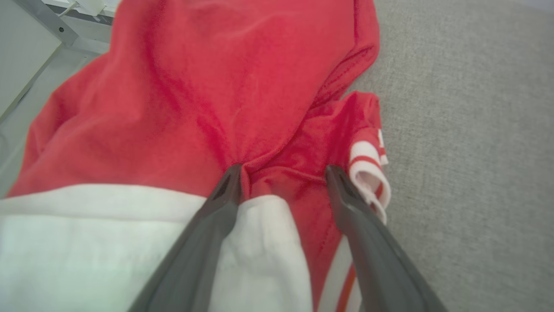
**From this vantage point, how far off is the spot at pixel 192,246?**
0.066 m.

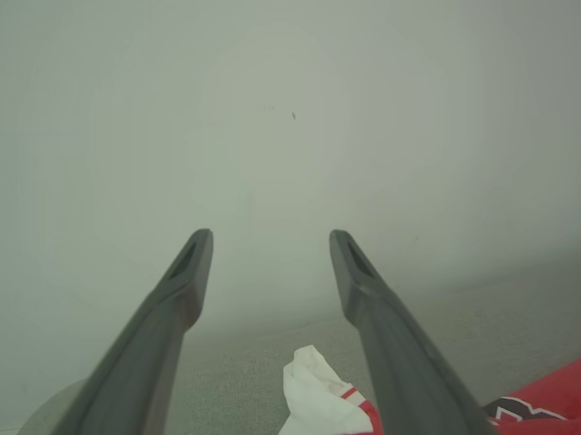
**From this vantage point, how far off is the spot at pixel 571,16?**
0.455 m.

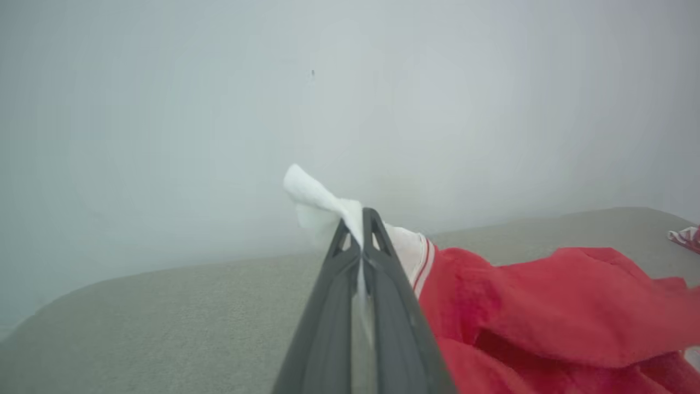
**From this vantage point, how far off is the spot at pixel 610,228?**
0.425 m.

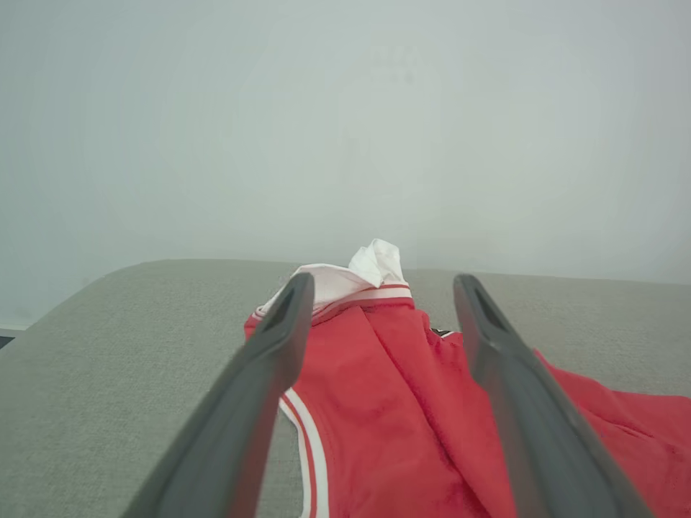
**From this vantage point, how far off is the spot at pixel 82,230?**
0.666 m.

